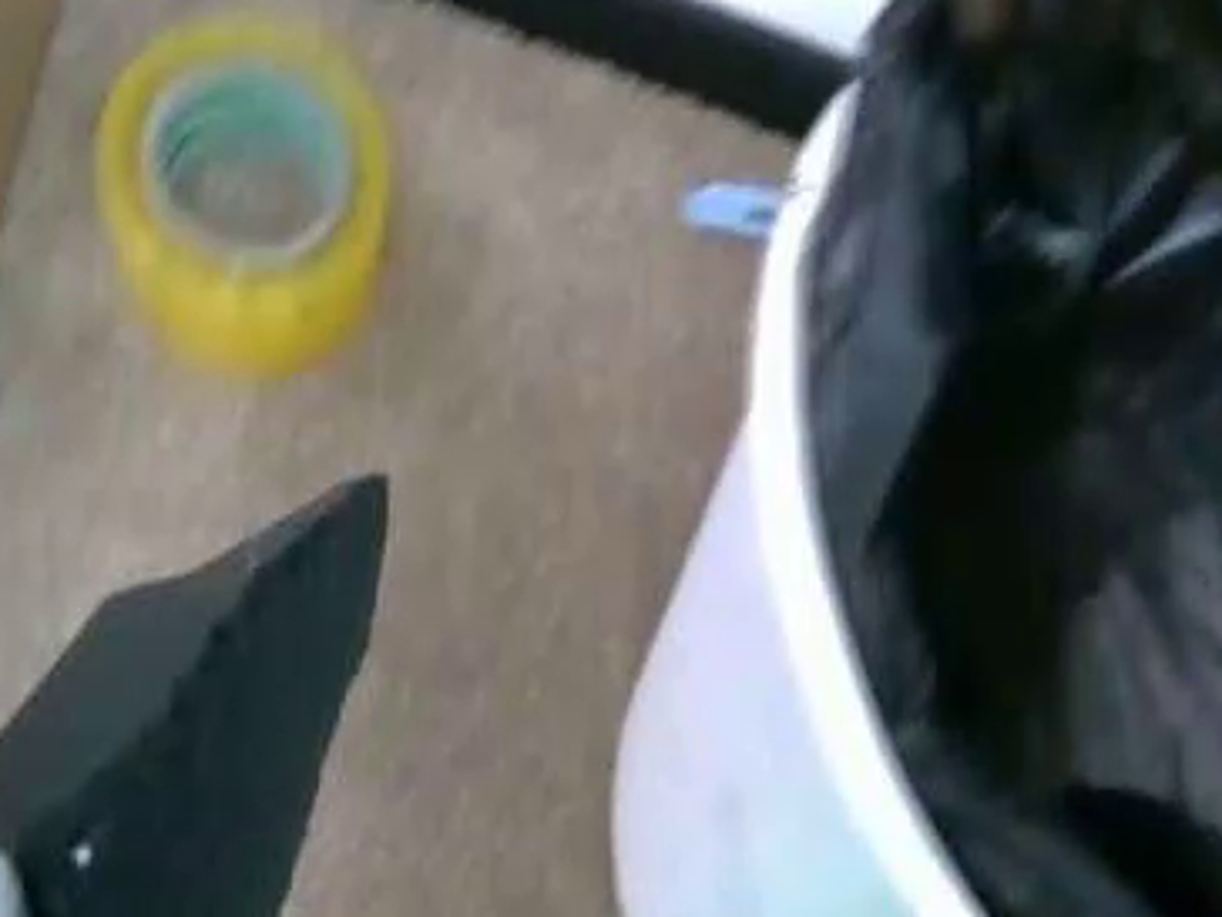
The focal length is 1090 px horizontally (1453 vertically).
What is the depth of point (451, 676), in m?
0.48
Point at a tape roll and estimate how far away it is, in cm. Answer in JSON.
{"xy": [240, 142], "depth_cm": 52.3}
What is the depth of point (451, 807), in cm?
46.0
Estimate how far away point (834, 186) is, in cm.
26.7
